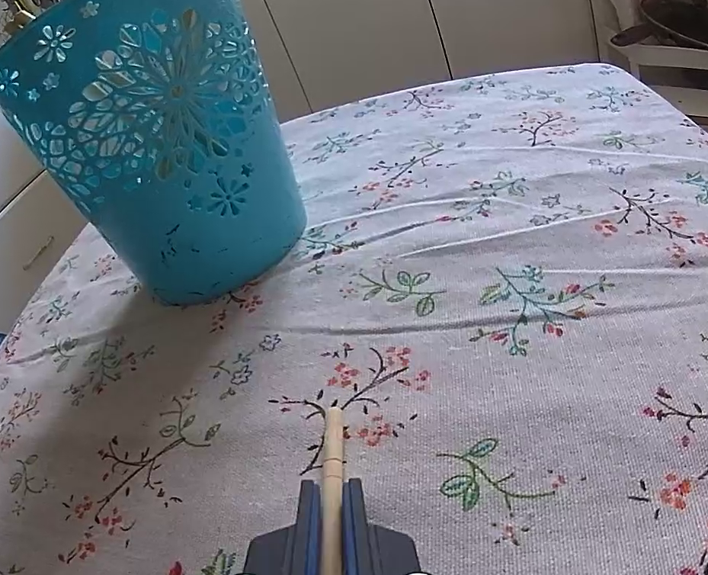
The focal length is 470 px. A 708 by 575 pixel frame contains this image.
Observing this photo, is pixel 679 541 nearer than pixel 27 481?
Yes

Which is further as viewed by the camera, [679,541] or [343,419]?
[343,419]

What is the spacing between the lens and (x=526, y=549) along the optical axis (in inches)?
3.82

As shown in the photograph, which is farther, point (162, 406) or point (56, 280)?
point (56, 280)

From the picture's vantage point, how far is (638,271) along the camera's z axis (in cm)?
15.7

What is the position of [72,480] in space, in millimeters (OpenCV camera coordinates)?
(-120, 77, 160)

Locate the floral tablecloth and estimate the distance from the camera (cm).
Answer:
(558, 298), 15.9 cm

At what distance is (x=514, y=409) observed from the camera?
13.0cm

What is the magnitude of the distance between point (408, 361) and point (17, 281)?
130.1 centimetres

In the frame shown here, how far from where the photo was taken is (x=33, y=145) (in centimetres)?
17.1

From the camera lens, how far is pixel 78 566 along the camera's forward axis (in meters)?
0.125

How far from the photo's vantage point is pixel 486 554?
0.326 ft

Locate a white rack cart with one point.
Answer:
(704, 59)

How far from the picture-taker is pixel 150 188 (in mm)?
186

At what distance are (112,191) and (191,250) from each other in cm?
4.7

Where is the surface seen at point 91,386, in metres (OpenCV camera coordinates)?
(-0.132, 0.045, 0.206)

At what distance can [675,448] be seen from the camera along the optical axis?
102mm

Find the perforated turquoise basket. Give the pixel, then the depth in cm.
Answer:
(153, 147), 17.6 cm

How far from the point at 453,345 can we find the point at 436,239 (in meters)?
0.064

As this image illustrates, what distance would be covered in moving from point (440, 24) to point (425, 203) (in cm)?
96.6
